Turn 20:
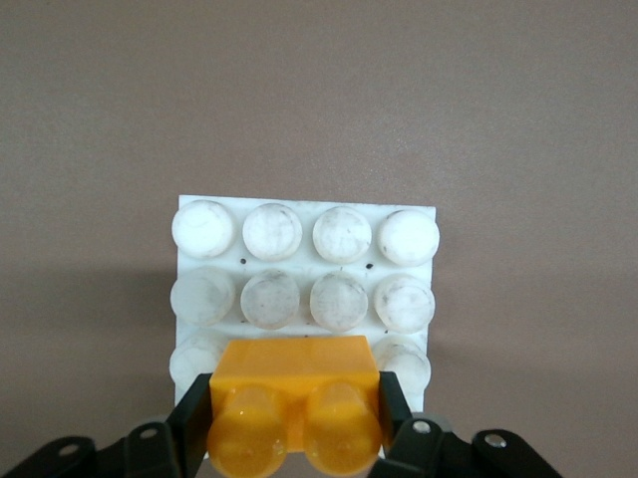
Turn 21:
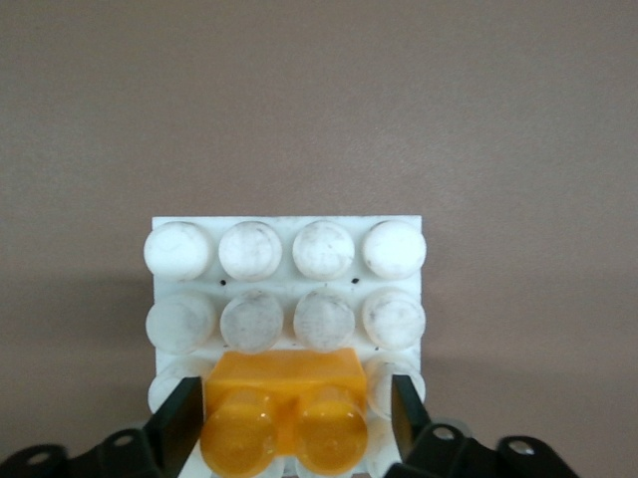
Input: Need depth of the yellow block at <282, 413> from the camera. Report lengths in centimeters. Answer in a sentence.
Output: The camera is 14.1 centimetres from the yellow block at <282, 413>.
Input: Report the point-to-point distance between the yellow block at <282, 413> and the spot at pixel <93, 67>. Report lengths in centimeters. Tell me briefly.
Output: Roughly 17.6 centimetres.
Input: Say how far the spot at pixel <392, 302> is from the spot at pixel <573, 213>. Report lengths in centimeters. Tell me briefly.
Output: About 10.6 centimetres apart.
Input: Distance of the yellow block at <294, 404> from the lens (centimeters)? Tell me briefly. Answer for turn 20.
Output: Roughly 13.5 centimetres.
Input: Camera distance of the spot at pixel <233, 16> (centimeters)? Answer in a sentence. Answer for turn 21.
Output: That's 18.1 centimetres.
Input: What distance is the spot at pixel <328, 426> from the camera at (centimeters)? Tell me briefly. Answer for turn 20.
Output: Somewhere near 12.3 centimetres.
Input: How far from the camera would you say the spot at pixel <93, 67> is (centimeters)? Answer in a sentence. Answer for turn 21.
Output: I'd say 17.9 centimetres.
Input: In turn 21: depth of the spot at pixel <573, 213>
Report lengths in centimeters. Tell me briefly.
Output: Roughly 19.0 centimetres from the viewpoint.
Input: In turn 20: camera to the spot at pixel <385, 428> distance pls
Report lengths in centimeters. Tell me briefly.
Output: Looks like 13.2 centimetres.
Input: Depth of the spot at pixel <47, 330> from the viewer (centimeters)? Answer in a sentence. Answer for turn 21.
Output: It's about 18.3 centimetres away.
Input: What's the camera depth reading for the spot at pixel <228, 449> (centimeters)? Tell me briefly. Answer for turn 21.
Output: 13.0 centimetres from the camera.
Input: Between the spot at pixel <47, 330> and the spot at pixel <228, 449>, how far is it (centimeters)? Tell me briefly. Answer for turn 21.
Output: About 11.7 centimetres, straight-line.
